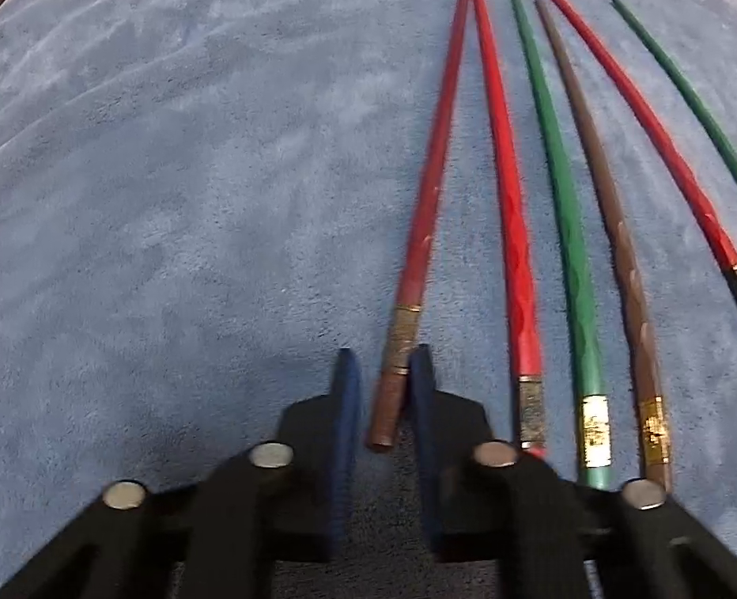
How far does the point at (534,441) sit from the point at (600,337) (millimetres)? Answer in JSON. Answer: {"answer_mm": 39}
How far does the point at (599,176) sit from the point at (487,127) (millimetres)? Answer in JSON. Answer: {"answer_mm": 44}
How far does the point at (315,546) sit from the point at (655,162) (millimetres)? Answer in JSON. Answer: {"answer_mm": 177}
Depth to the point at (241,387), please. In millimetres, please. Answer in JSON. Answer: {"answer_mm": 124}
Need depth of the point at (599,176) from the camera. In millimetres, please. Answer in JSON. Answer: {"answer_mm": 155}
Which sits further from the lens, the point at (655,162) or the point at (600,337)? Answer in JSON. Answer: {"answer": "point at (655,162)"}
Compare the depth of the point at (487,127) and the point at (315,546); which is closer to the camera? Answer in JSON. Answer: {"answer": "point at (315,546)"}
